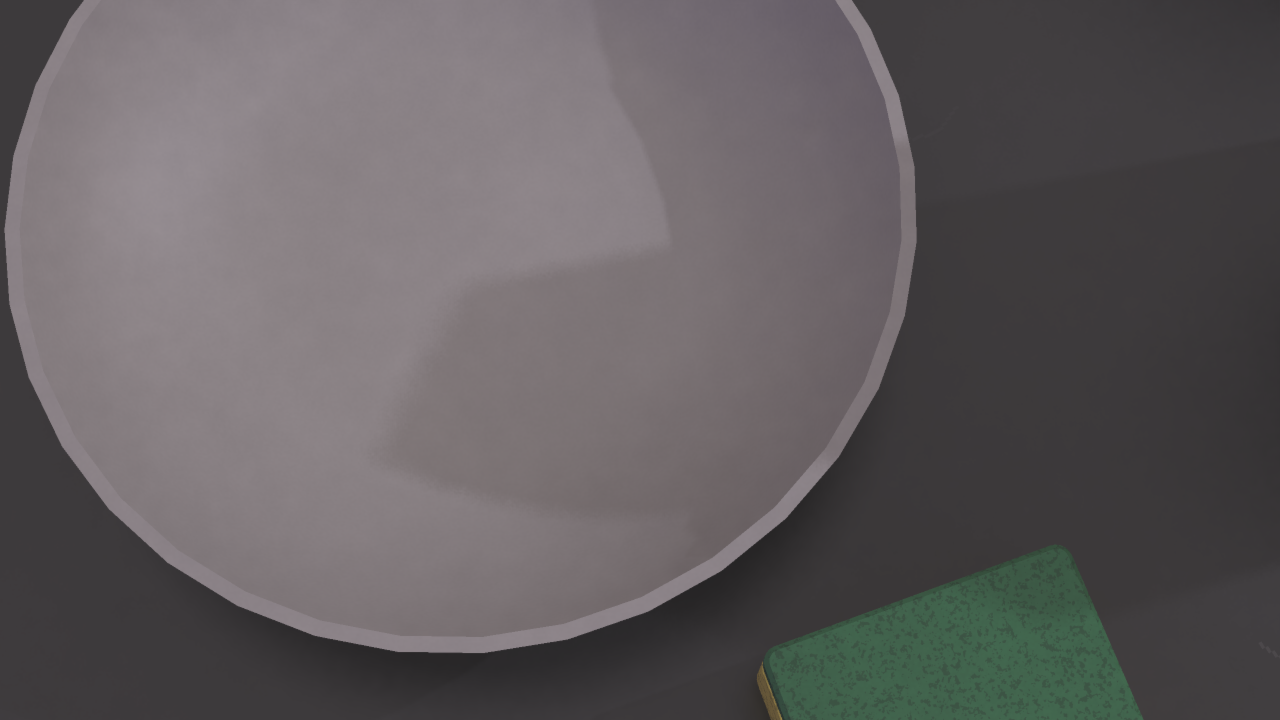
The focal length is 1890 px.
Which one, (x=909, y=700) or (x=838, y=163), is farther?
(x=838, y=163)

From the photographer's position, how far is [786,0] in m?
0.402

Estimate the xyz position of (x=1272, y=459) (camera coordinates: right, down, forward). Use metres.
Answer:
(0.135, 0.021, 0.403)

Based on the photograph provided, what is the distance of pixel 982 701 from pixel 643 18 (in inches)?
6.53

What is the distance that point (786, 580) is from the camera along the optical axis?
396 mm

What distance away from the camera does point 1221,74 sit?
42.9cm

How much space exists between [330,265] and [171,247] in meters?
0.034

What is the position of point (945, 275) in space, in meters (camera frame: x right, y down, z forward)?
(0.067, -0.019, 0.415)

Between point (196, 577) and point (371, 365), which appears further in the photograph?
point (371, 365)

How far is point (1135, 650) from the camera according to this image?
39.1cm

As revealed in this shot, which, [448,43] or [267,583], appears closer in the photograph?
[267,583]

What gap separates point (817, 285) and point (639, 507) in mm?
59

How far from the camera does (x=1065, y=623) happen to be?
1.196 ft

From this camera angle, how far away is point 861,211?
0.390 metres

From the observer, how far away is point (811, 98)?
40.3 centimetres

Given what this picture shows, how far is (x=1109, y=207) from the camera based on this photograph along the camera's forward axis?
1.377 ft

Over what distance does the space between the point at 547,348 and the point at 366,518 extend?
54 mm
